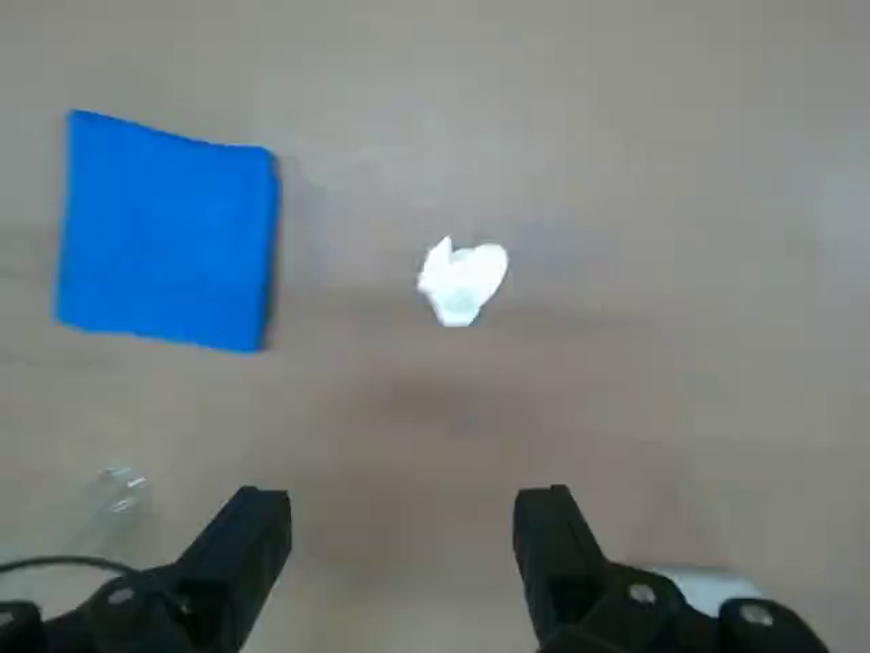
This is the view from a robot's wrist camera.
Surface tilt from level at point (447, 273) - 1 deg
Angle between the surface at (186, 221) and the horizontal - 3 deg
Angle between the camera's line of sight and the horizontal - 80 deg
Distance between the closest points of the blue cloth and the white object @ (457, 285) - 0.135 meters
